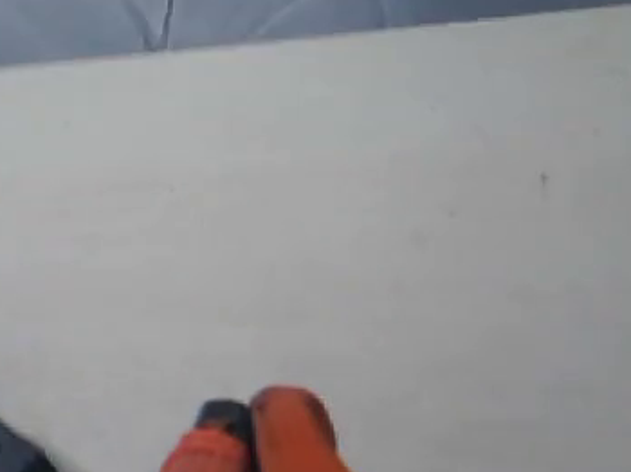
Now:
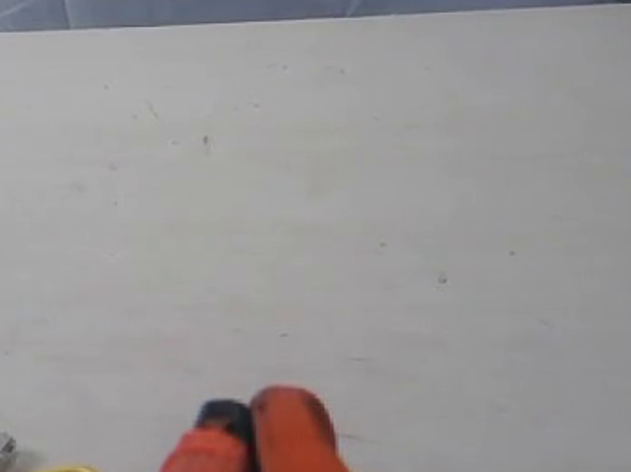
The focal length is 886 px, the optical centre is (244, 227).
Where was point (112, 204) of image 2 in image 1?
[454, 251]
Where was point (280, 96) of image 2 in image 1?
[619, 114]
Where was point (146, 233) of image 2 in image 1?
[491, 288]
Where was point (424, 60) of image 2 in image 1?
out of view
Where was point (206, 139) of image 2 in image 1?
[542, 172]
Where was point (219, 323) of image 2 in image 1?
[572, 401]
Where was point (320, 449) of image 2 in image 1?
on the gripper
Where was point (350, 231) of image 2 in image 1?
out of view
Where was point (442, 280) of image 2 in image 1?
out of view
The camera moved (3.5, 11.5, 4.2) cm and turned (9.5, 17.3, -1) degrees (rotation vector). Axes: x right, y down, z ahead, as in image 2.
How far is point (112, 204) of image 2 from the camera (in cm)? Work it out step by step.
In image 1: (454, 251)
Lens distortion: small
Corrected for the turn = (454, 251) rotated by (-9.5, -17.3, 1) degrees = (182, 400)
Disparity in y = 400 - 204 = 196 px
Pixels from centre = 400 - 227 = 173 px
Depth = (focal length · move down - pixels from centre · move ahead) / disparity = (886 · 11.5 - 173 · 4.2) / 196 = (10189 - 726.6) / 196 = 9462.4 / 196 = 48.3 cm
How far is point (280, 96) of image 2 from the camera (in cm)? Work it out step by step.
In image 1: (619, 114)
Lens distortion: small
Corrected for the turn = (619, 114) rotated by (-9.5, -17.3, 1) degrees = (330, 269)
Disparity in y = 269 - 96 = 173 px
Pixels from centre = 269 - 227 = 42 px
Depth = (focal length · move down - pixels from centre · move ahead) / disparity = (886 · 11.5 - 42 · 4.2) / 173 = (10189 - 176.4) / 173 = 10012.6 / 173 = 57.9 cm
